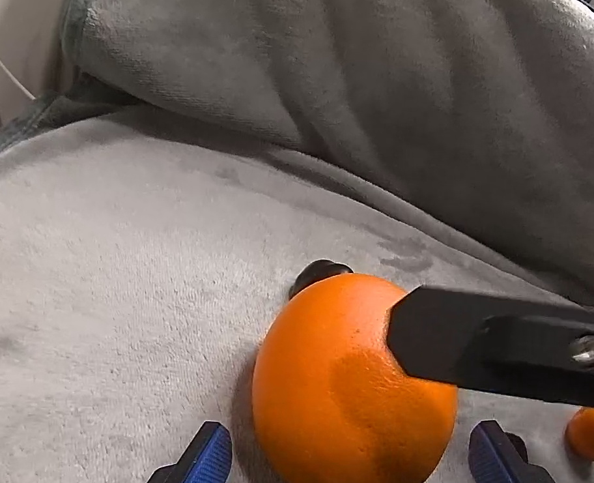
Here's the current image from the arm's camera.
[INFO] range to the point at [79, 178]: 183 mm
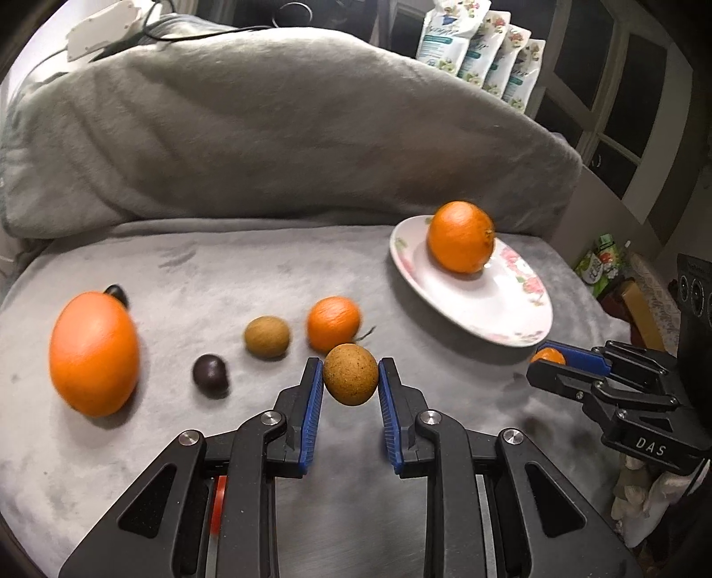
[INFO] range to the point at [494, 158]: 280 mm
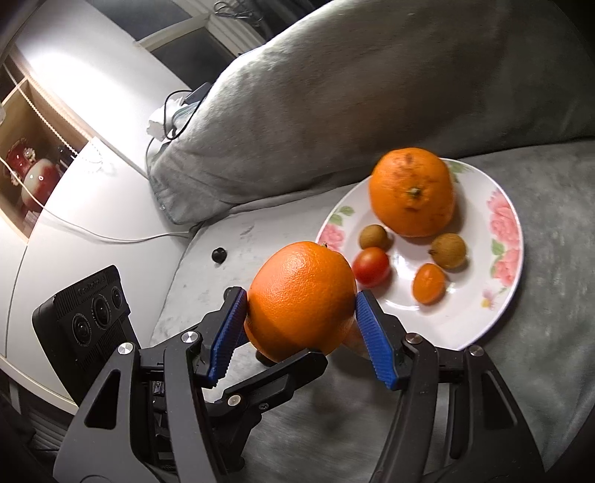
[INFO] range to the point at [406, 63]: 134 mm
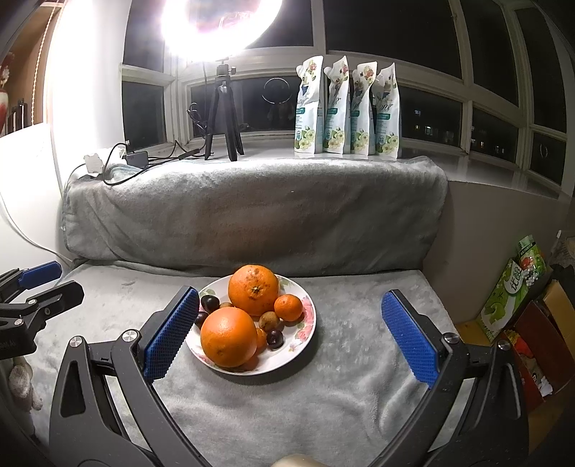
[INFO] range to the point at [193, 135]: 1028 mm
